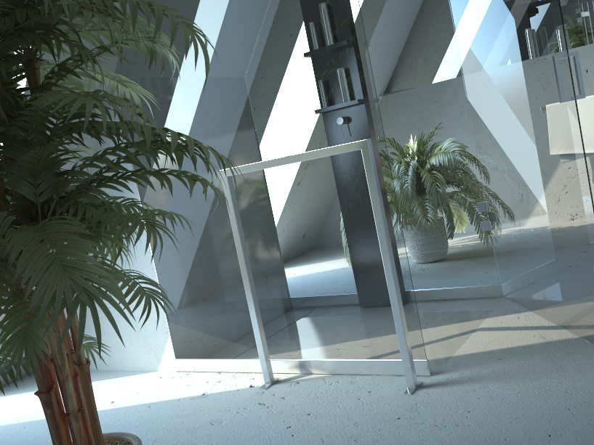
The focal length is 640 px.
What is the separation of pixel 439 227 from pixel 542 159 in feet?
2.98

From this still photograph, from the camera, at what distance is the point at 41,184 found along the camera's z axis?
1.35 m

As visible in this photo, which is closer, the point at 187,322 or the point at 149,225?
the point at 149,225

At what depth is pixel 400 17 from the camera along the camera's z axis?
124 inches

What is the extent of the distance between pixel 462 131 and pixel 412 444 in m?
1.72

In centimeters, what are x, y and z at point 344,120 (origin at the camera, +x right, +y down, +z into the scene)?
(17, -36, 228)

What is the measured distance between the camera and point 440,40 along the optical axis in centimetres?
306

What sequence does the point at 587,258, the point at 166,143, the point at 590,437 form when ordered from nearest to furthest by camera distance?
the point at 166,143 → the point at 590,437 → the point at 587,258

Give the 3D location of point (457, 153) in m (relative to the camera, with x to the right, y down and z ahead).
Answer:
(0.77, -0.33, 3.12)

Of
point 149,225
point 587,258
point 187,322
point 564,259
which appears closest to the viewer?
point 149,225

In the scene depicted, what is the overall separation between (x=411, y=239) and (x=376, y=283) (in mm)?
1039

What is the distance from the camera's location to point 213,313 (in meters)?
2.78

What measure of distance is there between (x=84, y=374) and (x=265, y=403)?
988 millimetres

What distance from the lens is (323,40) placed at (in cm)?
227

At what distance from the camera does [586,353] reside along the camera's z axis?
2.23 meters

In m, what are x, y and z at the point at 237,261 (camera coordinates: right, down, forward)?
(-0.25, 0.16, 2.66)

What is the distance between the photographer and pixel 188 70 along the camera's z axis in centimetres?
260

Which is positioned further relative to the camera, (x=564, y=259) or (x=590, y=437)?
(x=564, y=259)

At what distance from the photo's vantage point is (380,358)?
239 centimetres

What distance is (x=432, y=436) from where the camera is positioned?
72.4 inches

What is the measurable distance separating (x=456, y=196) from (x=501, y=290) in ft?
1.63

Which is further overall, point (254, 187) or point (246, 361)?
point (246, 361)

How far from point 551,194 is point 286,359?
1.20m
